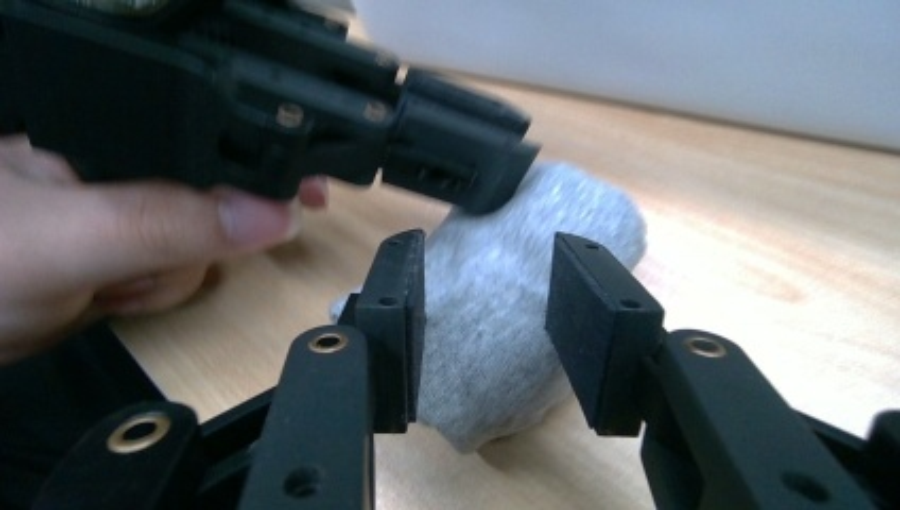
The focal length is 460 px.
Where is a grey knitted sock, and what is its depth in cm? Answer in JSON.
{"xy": [495, 383], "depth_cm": 9.6}
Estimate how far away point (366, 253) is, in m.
0.174
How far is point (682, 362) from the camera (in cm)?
6.3
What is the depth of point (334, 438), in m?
0.051
